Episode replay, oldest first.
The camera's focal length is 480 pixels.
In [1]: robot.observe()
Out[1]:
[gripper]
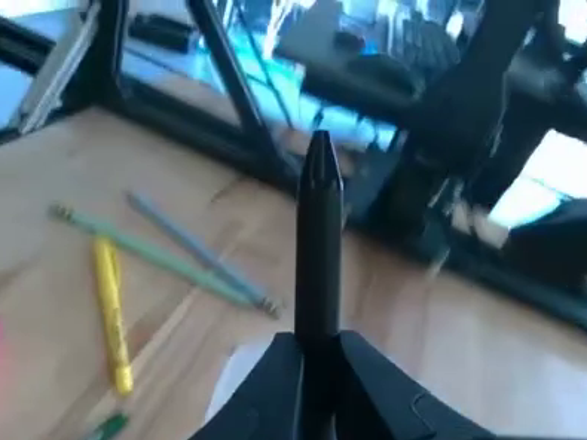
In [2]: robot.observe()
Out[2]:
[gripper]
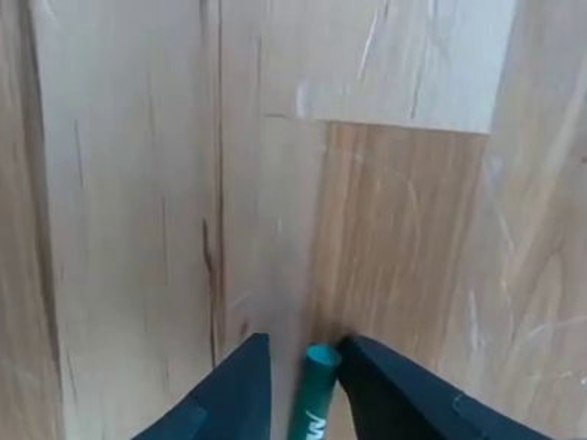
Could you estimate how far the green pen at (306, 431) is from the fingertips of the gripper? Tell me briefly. 1.8 cm.
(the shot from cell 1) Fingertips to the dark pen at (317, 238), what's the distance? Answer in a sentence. It measures 2.8 cm.
